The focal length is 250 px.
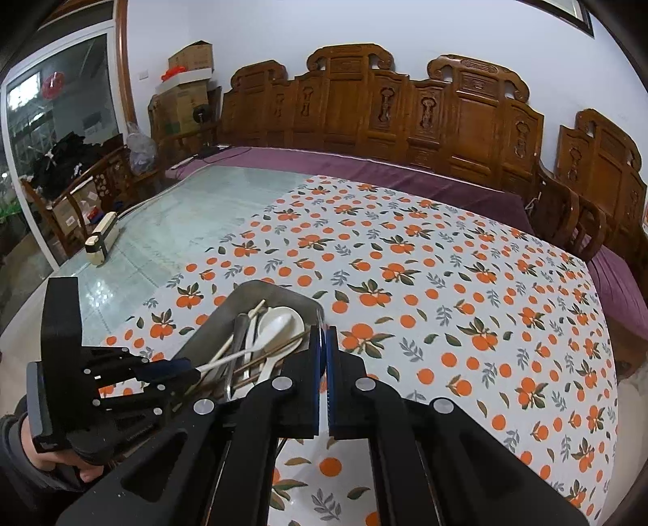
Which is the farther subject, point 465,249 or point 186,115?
point 186,115

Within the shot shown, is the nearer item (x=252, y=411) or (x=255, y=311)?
(x=252, y=411)

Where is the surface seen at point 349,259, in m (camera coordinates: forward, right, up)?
(0.420, 0.046, 0.024)

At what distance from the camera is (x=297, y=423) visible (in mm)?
65

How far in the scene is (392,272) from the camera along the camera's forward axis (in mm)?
390

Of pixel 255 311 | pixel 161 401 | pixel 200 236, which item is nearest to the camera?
pixel 161 401

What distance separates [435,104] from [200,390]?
53.48 inches

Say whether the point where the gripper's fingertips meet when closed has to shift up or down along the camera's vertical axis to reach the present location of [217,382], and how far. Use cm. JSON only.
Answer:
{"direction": "down", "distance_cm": 9.3}

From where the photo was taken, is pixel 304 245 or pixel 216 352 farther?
pixel 304 245

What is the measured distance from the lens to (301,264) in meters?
0.413

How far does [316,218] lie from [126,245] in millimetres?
513

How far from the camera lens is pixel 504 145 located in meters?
0.820

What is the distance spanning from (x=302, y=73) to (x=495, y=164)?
4.003 feet

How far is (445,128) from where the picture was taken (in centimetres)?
94.7

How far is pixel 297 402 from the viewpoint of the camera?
73 millimetres

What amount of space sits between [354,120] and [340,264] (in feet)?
3.650

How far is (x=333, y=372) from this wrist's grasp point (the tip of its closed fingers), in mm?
42

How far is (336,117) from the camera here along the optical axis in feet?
3.940

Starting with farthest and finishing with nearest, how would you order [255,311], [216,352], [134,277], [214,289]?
[134,277], [214,289], [255,311], [216,352]

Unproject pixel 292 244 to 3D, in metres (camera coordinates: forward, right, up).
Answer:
(0.458, -0.055, 0.053)

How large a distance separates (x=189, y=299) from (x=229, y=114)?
1.811 metres

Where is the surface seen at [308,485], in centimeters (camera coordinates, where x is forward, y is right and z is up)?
(17.5, -1.3, -20.5)

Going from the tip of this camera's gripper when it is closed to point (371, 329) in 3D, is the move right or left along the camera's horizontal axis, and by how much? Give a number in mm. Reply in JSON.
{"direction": "right", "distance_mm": 63}

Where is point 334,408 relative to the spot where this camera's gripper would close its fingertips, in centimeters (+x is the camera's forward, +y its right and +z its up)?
(-5.8, 0.3, -0.7)

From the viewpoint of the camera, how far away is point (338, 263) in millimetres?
411

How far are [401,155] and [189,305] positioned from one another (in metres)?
1.172

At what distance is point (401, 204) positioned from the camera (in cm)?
56.3
